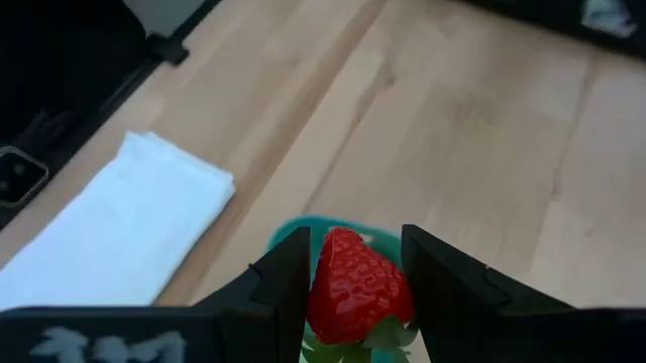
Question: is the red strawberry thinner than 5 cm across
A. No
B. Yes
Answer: B. Yes

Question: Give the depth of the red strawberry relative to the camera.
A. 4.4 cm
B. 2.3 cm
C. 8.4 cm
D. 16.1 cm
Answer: C. 8.4 cm

